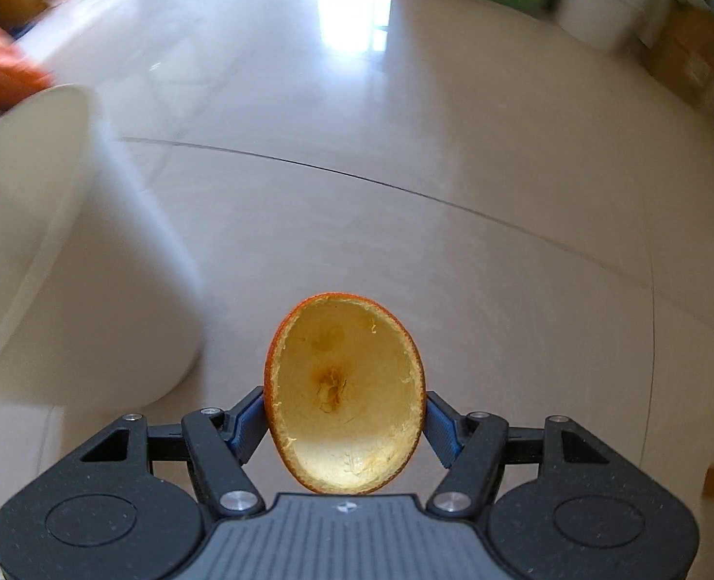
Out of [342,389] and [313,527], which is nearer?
[313,527]

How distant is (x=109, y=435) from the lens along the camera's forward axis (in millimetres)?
70

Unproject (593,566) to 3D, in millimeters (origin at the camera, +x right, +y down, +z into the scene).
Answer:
(34, 40, 32)

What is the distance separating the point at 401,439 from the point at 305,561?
0.071 m

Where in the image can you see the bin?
(43, 222)

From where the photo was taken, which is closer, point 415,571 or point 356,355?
point 415,571

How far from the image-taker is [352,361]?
119 mm

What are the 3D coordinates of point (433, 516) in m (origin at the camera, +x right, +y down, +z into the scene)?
(0.013, 0.038, 0.052)

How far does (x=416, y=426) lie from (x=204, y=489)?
0.070 meters

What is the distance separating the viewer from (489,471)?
64 millimetres

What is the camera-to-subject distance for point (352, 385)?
118 millimetres

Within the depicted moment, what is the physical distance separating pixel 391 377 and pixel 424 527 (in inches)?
2.66

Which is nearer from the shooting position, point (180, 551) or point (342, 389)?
point (180, 551)

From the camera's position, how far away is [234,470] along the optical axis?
0.211 feet

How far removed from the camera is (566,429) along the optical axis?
0.076 meters

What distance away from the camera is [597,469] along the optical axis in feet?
0.183

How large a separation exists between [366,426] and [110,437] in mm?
79

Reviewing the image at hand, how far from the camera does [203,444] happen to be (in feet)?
0.241
